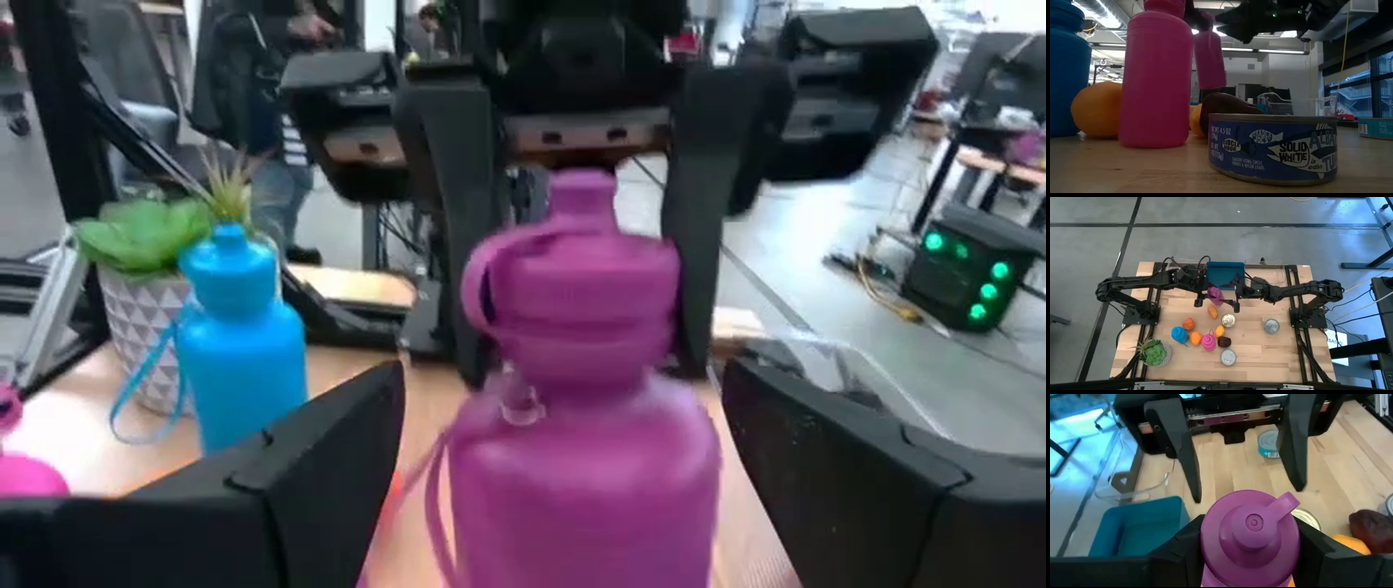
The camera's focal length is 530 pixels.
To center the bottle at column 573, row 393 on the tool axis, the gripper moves 0.002 metres to the right and 0.012 metres down.
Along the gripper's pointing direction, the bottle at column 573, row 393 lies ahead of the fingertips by 0.015 metres.
